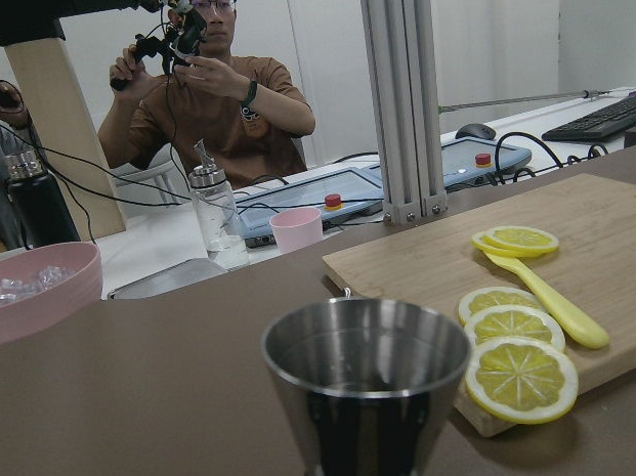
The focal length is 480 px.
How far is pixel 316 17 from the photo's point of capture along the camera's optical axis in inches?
92.52

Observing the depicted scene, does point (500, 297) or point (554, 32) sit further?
point (554, 32)

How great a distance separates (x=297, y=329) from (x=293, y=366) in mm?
14

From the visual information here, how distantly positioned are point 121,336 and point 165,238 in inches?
21.80

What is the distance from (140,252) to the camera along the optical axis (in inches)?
35.32

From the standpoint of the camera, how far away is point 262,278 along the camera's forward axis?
1.546 ft

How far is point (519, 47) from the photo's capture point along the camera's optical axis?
2.257 m

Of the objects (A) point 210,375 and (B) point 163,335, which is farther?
(B) point 163,335

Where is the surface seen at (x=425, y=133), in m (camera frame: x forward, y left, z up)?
(0.501, -0.113, 0.110)

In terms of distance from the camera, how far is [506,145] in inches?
39.25

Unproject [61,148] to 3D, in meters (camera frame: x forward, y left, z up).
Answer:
(0.955, 0.512, 0.178)

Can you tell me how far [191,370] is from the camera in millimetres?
354

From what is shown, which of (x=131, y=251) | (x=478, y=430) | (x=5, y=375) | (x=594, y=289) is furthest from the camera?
(x=131, y=251)

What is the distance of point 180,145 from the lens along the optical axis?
4.683 feet

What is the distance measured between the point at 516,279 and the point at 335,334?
0.219 metres

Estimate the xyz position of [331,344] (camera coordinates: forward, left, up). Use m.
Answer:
(0.189, -0.005, -0.042)

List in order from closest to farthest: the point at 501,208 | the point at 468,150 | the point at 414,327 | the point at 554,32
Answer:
1. the point at 414,327
2. the point at 501,208
3. the point at 468,150
4. the point at 554,32

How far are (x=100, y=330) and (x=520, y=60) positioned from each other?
7.786 feet

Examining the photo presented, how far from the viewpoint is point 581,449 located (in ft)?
0.775

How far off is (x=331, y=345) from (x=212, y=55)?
4.454 ft

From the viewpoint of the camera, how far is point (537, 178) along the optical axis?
0.590 metres

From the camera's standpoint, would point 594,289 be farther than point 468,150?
No

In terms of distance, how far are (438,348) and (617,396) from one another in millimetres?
158
